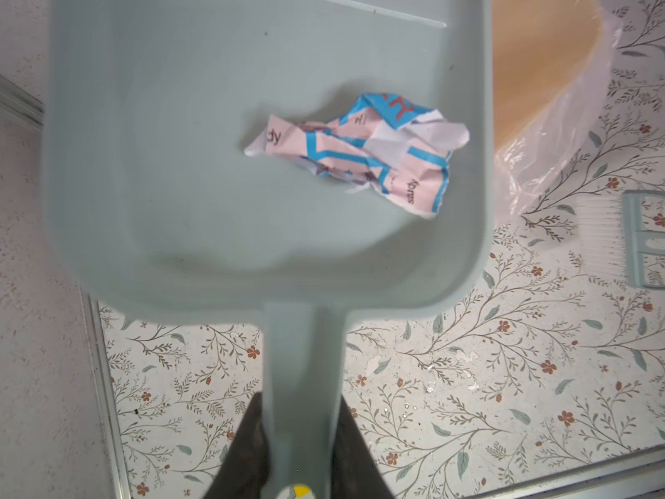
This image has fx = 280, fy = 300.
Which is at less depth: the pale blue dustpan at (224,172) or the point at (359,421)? pale blue dustpan at (224,172)
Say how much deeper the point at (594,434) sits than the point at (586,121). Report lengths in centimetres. 23.5
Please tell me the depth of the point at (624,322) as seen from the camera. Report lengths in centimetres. 44.0
